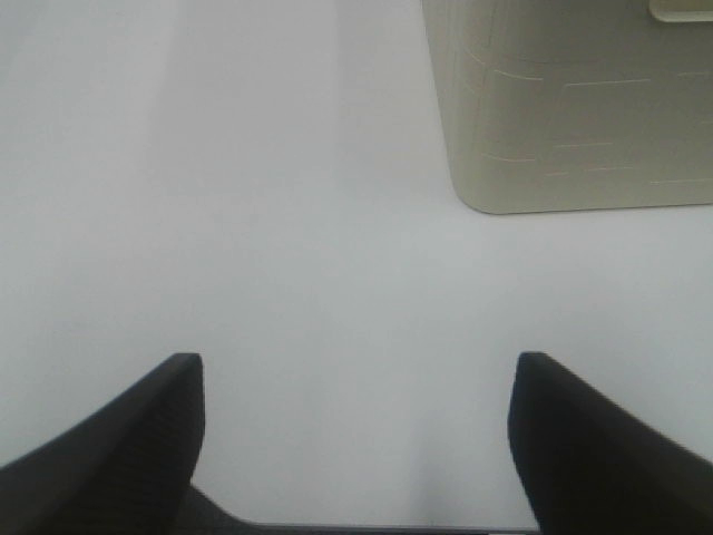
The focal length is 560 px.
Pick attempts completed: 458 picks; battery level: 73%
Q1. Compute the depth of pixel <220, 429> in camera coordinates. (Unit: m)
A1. 0.327 metres.

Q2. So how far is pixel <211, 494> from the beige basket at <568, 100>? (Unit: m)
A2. 0.294 metres.

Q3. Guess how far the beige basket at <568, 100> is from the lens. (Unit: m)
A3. 0.314 metres.

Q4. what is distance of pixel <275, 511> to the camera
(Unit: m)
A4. 0.302 metres.

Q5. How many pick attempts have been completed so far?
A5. 458 picks

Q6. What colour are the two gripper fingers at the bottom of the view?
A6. Black or very dark grey

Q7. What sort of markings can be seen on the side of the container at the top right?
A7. It has thin, broken horizontal lines running along its otherwise smooth side.

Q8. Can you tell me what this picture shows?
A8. It shows a mostly empty white surface with part of a beige container at the top right and two dark gripper fingers at the bottom corners.

